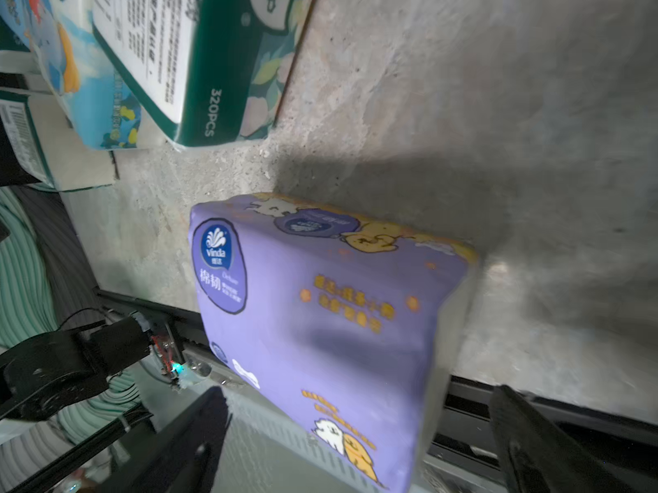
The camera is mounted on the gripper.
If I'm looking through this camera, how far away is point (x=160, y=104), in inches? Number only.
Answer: 5.3
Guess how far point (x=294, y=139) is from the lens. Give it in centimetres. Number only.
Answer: 17.0
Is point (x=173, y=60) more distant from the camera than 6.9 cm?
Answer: Yes
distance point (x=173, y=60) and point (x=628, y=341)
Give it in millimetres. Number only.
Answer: 207
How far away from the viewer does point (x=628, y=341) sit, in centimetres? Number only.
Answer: 9.6
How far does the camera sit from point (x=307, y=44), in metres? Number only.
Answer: 0.146
